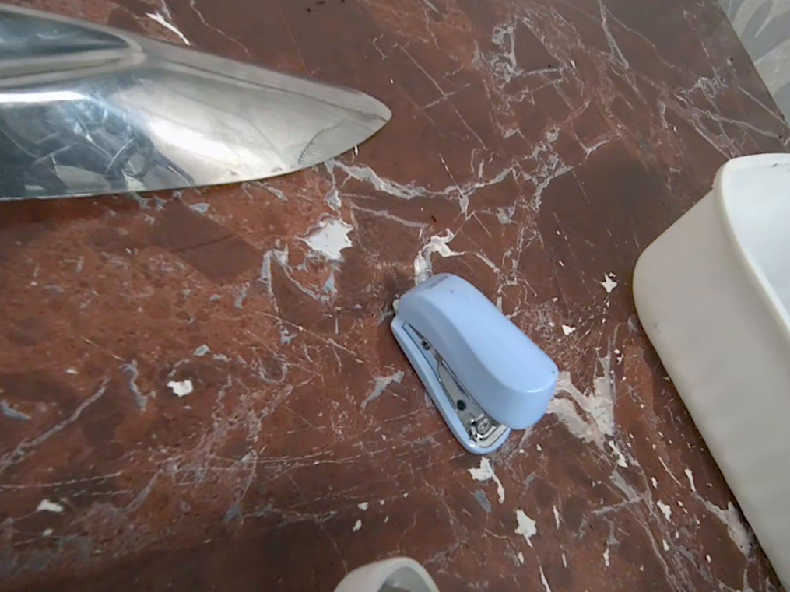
Along whichever side is longest, how long is the small blue stapler?
1. 83 mm
2. 28 mm
3. 58 mm
4. 41 mm
=> 3. 58 mm
open gripper how much for the small blue stapler?
1. 20 mm
2. 39 mm
3. 72 mm
=> 2. 39 mm
Work out how far the small blue stapler is from the camera's viewpoint.
1. 108 mm
2. 172 mm
3. 67 mm
4. 275 mm
=> 2. 172 mm
Find the depth of the shiny metal trowel.
1. 73 mm
2. 713 mm
3. 333 mm
4. 156 mm
=> 4. 156 mm
